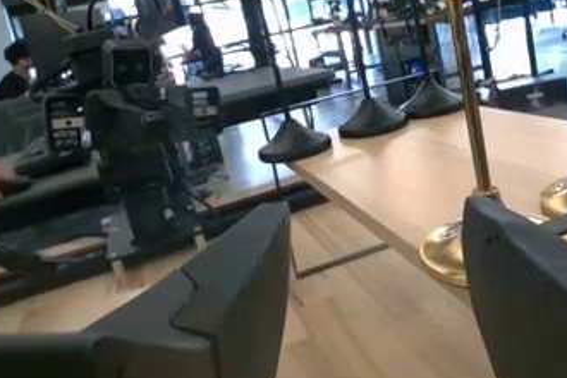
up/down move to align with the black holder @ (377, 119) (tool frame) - 12.5 cm down.
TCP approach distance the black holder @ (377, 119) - 39.4 cm.
